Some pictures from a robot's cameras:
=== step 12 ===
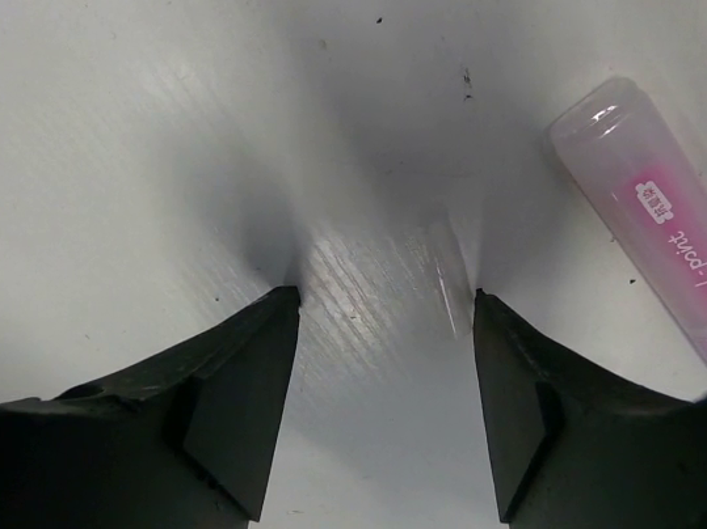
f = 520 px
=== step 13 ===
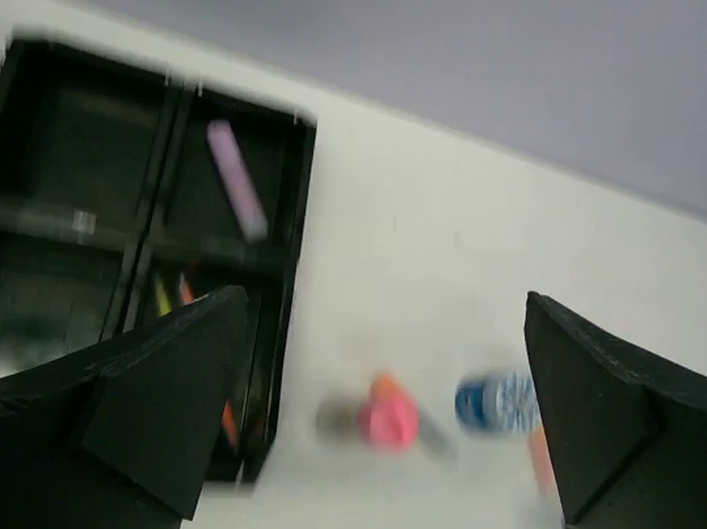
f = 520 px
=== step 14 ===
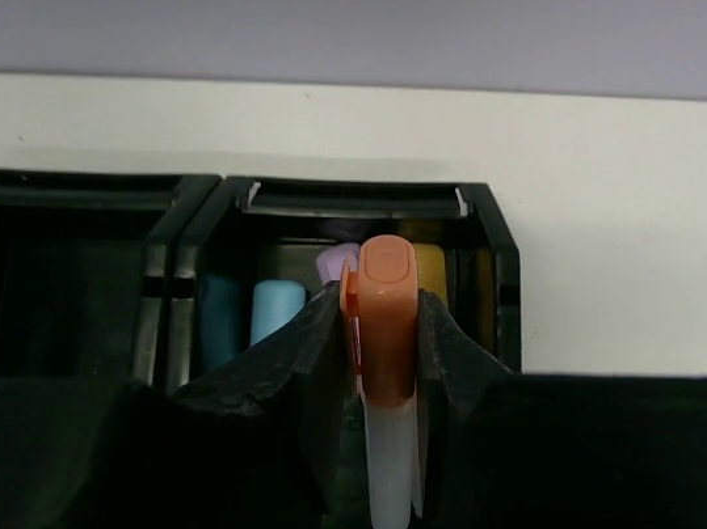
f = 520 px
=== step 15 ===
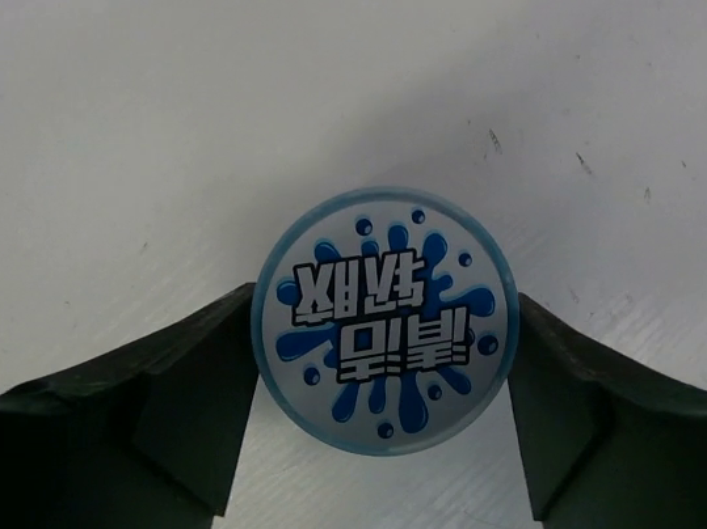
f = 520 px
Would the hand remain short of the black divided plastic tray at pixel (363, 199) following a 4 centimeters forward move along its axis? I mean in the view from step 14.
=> yes
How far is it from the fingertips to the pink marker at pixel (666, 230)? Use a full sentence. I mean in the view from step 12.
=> The pink marker at pixel (666, 230) lies roughly 7.7 centimeters from the fingertips.
